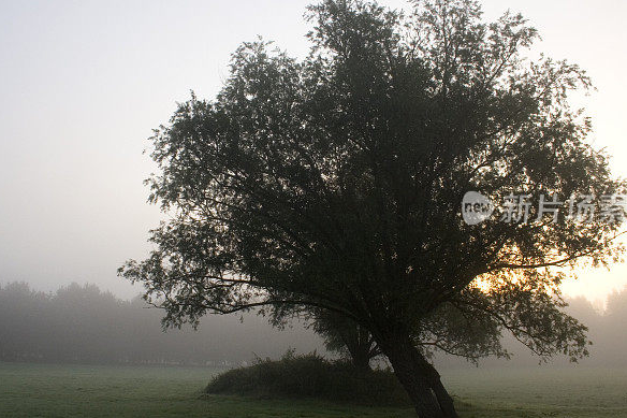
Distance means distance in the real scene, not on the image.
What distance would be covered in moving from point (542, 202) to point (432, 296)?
20.3 feet

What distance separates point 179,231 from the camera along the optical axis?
24672mm

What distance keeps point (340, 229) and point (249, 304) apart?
20.4 feet

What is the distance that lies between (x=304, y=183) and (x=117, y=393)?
2992cm

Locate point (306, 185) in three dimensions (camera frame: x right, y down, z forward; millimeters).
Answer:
(-356, -1104, 23804)

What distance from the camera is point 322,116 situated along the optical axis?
23.1 metres

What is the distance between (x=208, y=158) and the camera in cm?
2321

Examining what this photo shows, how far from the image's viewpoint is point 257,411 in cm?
3026

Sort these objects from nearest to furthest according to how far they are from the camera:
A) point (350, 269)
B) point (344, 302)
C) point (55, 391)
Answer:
1. point (350, 269)
2. point (344, 302)
3. point (55, 391)

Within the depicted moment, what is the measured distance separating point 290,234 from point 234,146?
4778 millimetres

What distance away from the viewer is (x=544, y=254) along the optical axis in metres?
23.6

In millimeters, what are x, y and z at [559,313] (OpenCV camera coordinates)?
(11411, 4847, 24901)

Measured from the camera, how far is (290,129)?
23578 mm

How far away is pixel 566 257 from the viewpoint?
934 inches

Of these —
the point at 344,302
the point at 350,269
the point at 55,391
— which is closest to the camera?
the point at 350,269

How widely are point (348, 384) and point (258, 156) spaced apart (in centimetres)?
2190

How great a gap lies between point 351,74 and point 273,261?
29.6ft

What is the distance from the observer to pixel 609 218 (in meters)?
23.0

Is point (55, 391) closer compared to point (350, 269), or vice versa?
point (350, 269)

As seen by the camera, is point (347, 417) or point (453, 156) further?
point (347, 417)

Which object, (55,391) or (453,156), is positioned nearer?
(453,156)

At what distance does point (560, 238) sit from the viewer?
2277 cm

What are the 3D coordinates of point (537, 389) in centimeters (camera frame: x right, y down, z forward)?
(2490, 2018, 5963)
